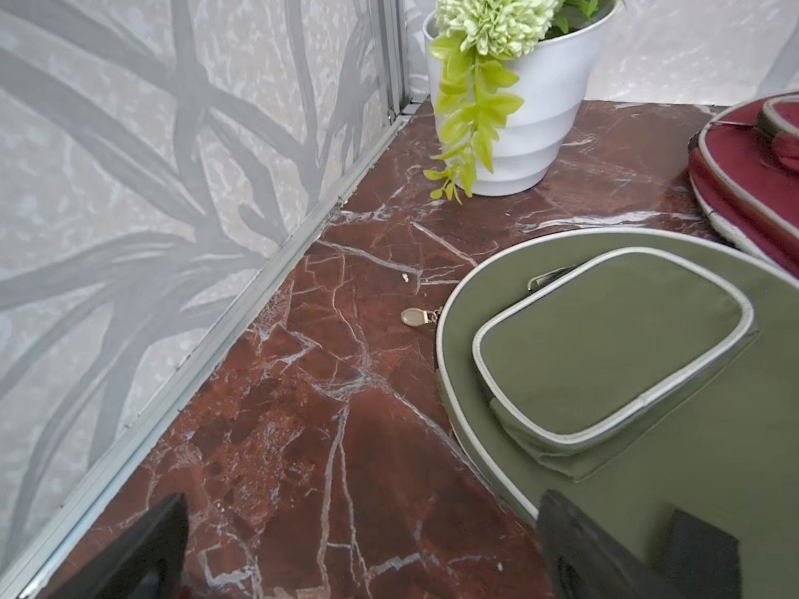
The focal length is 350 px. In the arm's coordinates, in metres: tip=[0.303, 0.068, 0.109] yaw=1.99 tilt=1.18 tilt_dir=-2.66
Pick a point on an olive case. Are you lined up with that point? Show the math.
Olive case: at (675, 382)
Going straight down, the gripper lands at: (391, 566)
Offset right in the picture ≈ 0.147 m
Offset up in the picture ≈ 0.066 m
Picture right, in the arm's axes = (cos(yaw), sin(yaw)) = (cos(1.99), sin(1.99)) = (-0.407, 0.913)
Picture up, in the arm's axes = (-sin(yaw), cos(yaw)) = (-0.913, -0.407)
Move = offset right × picture right + offset up × picture up = 0.147 × (-0.407, 0.913) + 0.066 × (-0.913, -0.407) = (-0.120, 0.107) m
New position = tip + move = (0.303, 0.068) + (-0.120, 0.107) = (0.183, 0.175) m
Length of the move = √((-0.120)² + 0.107²) = 0.161 m
Lined up (within 0.02 m)? 0.161 ≥ 0.02, so no
